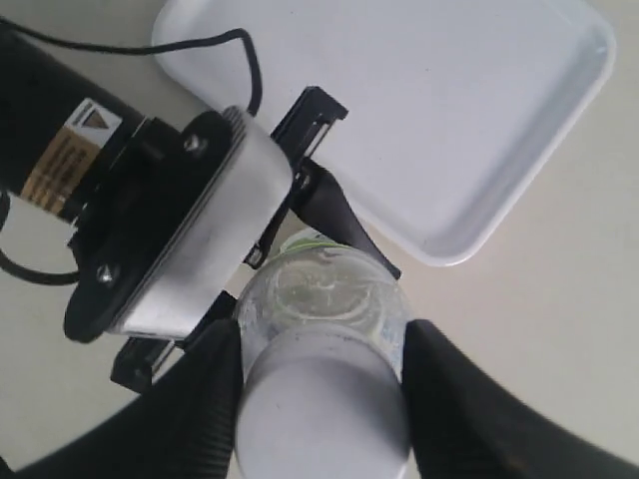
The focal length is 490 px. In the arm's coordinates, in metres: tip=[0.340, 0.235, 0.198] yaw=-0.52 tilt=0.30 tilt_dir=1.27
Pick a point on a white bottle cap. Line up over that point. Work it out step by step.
White bottle cap: at (322, 416)
Where the gripper would land: (335, 249)
Offset right in the picture: about 0.001 m
Offset up in the picture: about 0.002 m
Picture right, in the arm's axes = (cos(yaw), sin(yaw)) = (cos(-0.52), sin(-0.52)) = (0.868, -0.497)
Picture up, in the arm's axes = (-sin(yaw), cos(yaw)) = (0.497, 0.868)
Move = offset right * picture right + offset up * picture up = 0.001 * (0.868, -0.497) + 0.002 * (0.497, 0.868) = (0.002, 0.001) m
New position = tip + move = (0.340, 0.235) + (0.002, 0.001) = (0.342, 0.236) m
Length of the move = sqrt(0.002^2 + 0.001^2) = 0.002 m
Lined up to begin with (within 0.02 m)? 0.002 < 0.02, so yes
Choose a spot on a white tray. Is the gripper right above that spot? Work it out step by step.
White tray: at (462, 92)
Where the gripper would land: (335, 249)
Offset right in the picture: about 0.083 m
Offset up in the picture: about 0.109 m
Picture right, in the arm's axes = (cos(yaw), sin(yaw)) = (cos(-0.52), sin(-0.52)) = (0.868, -0.497)
Picture up, in the arm's axes = (-sin(yaw), cos(yaw)) = (0.497, 0.868)
Move = offset right * picture right + offset up * picture up = 0.083 * (0.868, -0.497) + 0.109 * (0.497, 0.868) = (0.126, 0.053) m
New position = tip + move = (0.340, 0.235) + (0.126, 0.053) = (0.466, 0.288) m
Length of the move = sqrt(0.126^2 + 0.053^2) = 0.137 m
Lined up (within 0.02 m)? 0.137 >= 0.02, so no
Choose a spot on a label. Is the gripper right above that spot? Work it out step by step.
Label: at (72, 152)
Where the gripper would land: (335, 249)
Offset right in the picture: about -0.096 m
Offset up in the picture: about 0.052 m
Picture right, in the arm's axes = (cos(yaw), sin(yaw)) = (cos(-0.52), sin(-0.52)) = (0.868, -0.497)
Picture up, in the arm's axes = (-sin(yaw), cos(yaw)) = (0.497, 0.868)
Move = offset right * picture right + offset up * picture up = -0.096 * (0.868, -0.497) + 0.052 * (0.497, 0.868) = (-0.057, 0.093) m
New position = tip + move = (0.340, 0.235) + (-0.057, 0.093) = (0.283, 0.328) m
Length of the move = sqrt((-0.057)^2 + 0.093^2) = 0.109 m
Lined up (within 0.02 m)? 0.109 >= 0.02, so no
